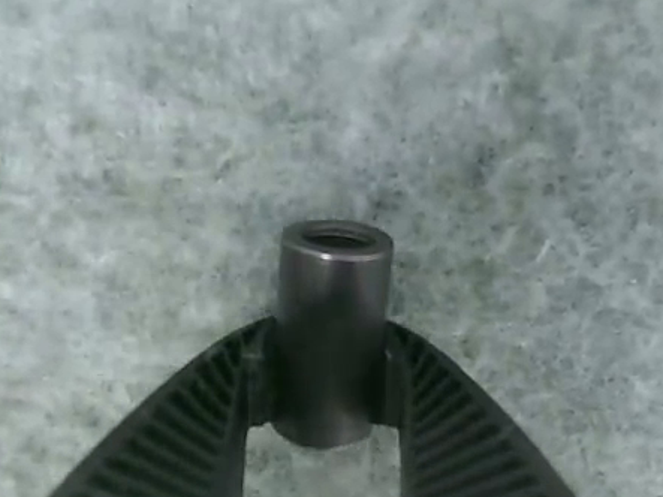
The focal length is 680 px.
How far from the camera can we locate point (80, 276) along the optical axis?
0.130 metres

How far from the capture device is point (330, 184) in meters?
0.130

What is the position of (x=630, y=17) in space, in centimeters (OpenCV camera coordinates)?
(5.7, -4.4, 12.7)

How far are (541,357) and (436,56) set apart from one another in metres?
0.064

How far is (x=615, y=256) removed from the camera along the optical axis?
0.135m

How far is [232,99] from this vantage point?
4.95 inches

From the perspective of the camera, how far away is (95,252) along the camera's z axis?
130mm

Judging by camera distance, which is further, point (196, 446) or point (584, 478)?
point (584, 478)

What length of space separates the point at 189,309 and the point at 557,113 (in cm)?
8.0

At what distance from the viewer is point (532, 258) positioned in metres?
0.134

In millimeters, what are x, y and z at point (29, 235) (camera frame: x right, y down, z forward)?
(-56, -2, 128)

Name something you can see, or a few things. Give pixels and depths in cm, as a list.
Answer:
- dark sleeve (332,309): 11.2 cm

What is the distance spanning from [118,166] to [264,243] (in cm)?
3.0

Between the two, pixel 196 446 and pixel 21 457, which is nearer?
pixel 196 446

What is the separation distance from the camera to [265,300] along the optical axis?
0.134m

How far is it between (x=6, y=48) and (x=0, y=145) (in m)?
0.017

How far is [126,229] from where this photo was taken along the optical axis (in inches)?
5.08
